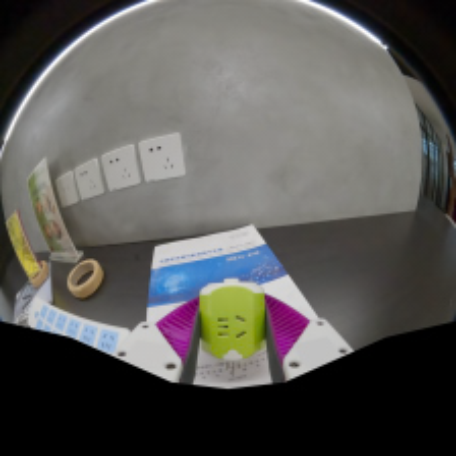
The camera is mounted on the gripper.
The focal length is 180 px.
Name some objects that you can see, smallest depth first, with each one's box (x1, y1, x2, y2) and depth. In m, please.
- blue and white book: [147, 226, 318, 387]; 0.284 m
- white wall socket: [75, 159, 104, 200]; 0.312 m
- white wall socket: [138, 132, 185, 181]; 0.313 m
- white wall socket: [102, 145, 140, 191]; 0.314 m

